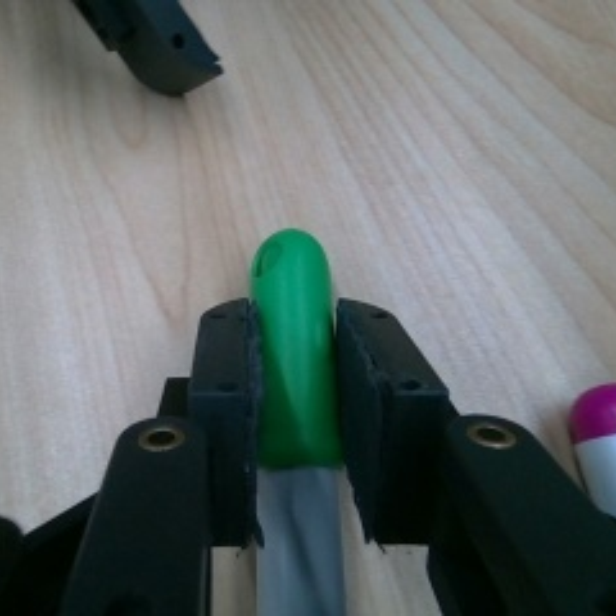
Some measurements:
**Question:** How long is the green-capped marker at 288,275 in reality?
[A] 0.04 metres
[B] 0.07 metres
**Answer:** [A] 0.04 metres

**Question:** Any idea how wide the green-capped marker at 288,275 is? No need to be exact.
**Answer:** 0.01 metres

**Question:** camera to the green-capped marker at 288,275 distance pls
[A] 0.04 metres
[B] 0.09 metres
**Answer:** [B] 0.09 metres

